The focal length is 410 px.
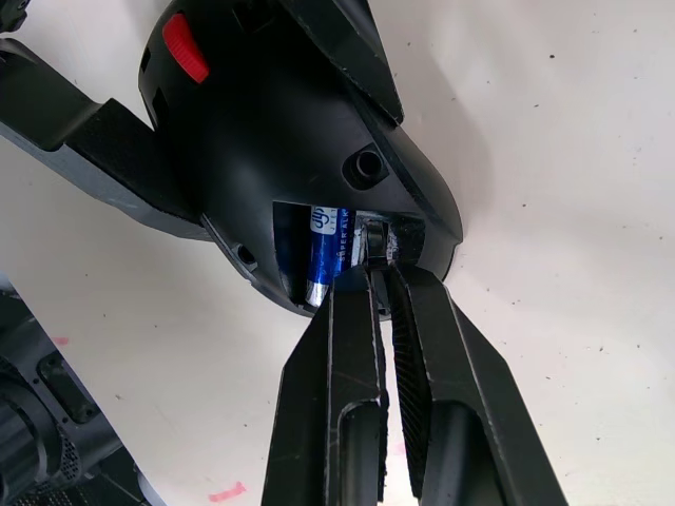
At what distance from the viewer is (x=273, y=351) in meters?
0.144

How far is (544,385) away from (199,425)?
0.420ft

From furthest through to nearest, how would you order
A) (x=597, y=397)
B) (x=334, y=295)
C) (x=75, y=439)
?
(x=75, y=439), (x=597, y=397), (x=334, y=295)

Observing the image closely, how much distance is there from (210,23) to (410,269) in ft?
0.243

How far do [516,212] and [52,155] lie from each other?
0.112 metres

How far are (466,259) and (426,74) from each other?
0.051 meters

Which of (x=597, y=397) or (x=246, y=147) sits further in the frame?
(x=597, y=397)

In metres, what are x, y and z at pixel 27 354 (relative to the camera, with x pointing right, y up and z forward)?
(-0.217, -0.075, 0.291)

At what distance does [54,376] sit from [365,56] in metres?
0.319

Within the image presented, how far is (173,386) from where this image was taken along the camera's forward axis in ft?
0.535

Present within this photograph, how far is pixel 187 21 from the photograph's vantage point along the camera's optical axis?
0.323 ft

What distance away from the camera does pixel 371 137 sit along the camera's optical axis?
90 millimetres

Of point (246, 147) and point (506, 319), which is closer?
point (246, 147)

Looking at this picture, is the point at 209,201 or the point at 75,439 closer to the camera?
the point at 209,201

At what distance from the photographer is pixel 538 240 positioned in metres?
0.109

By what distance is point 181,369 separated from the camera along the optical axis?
0.159 metres

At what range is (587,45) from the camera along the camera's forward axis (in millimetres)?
93

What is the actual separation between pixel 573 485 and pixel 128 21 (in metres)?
0.197

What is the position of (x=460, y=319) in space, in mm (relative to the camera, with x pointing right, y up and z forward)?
(22, -12, 73)

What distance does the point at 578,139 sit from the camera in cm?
9.9

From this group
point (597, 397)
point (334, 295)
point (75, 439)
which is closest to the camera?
point (334, 295)

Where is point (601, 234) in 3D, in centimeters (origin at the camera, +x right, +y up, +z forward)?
(6.7, 0.4, 10.4)

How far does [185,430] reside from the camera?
169 mm
